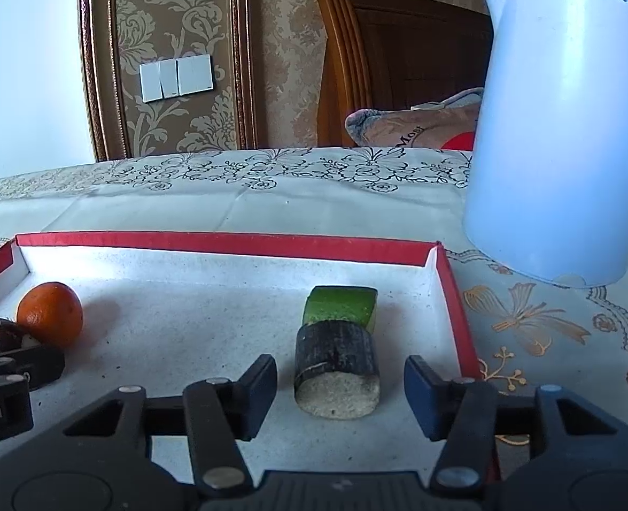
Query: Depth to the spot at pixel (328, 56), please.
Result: Around 40.3 inches.
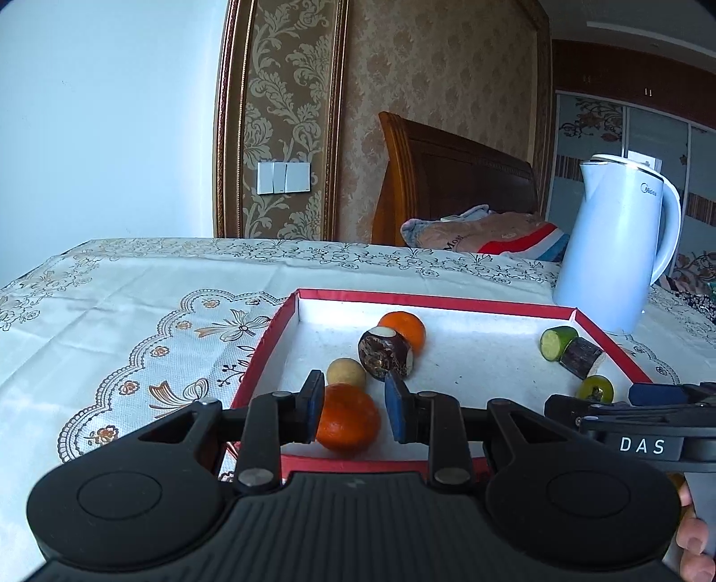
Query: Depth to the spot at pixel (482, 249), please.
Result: Around 39.9 inches.
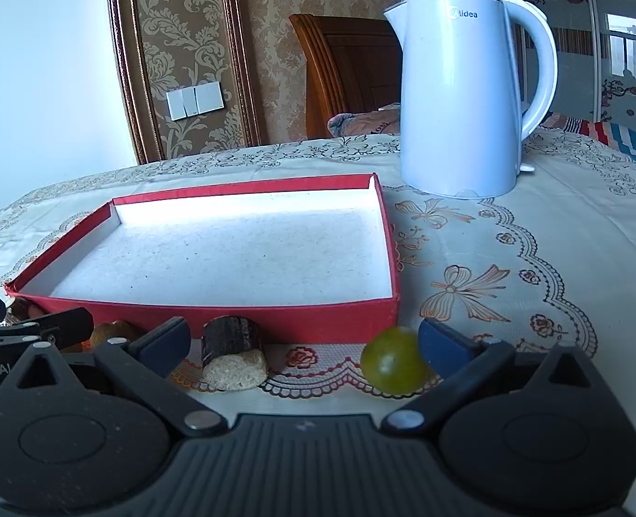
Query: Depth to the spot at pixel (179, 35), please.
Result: Around 31.6 inches.
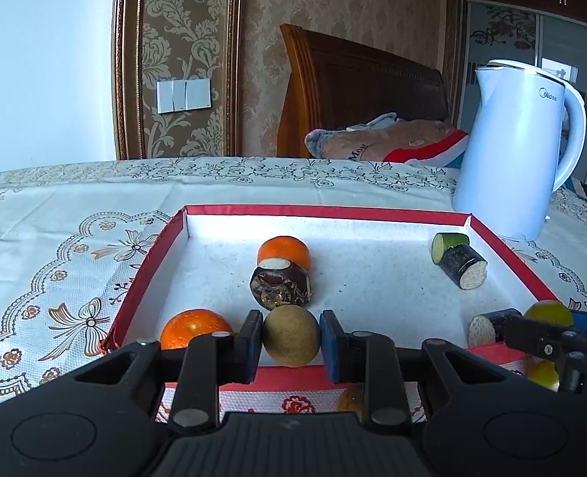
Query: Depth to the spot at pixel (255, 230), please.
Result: Around 13.0 inches.
